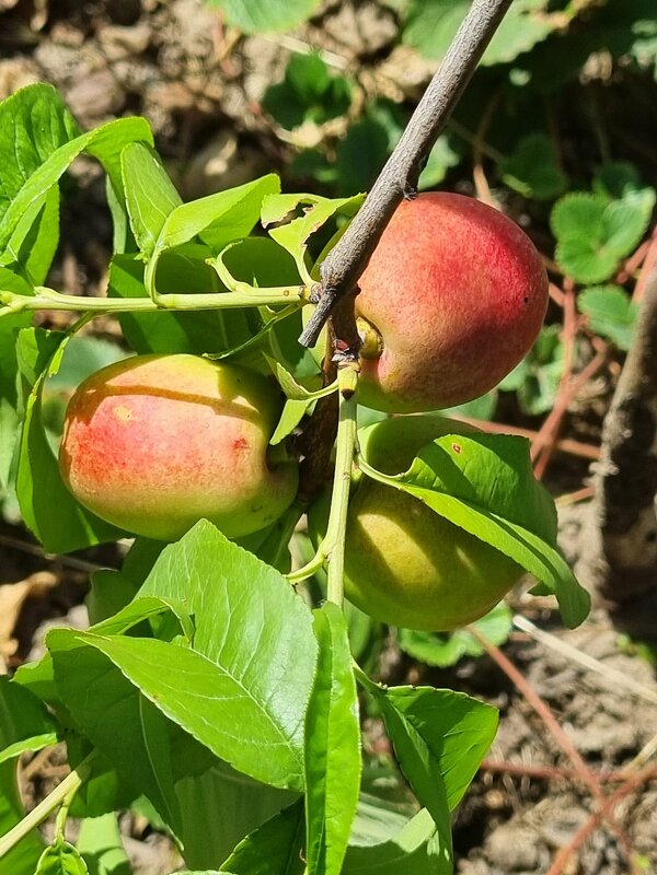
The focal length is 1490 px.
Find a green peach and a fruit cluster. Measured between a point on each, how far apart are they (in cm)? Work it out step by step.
Green peach: pixel (445, 305), depth ≈ 31.5 cm
Fruit cluster: pixel (411, 364), depth ≈ 32.1 cm
Difference across the image ≈ 1.4 cm
Depth difference = 32.1 − 31.5 = 0.6 cm
Straight-line distance = √(difference across the image² + depth difference²) = √(1.4² + 0.6²) = 1.5 cm
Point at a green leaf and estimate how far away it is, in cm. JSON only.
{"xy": [237, 656], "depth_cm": 27.7}
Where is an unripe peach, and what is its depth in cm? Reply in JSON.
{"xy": [175, 446], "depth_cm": 32.3}
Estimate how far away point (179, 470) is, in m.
0.322
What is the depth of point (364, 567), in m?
0.334
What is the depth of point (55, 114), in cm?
35.1
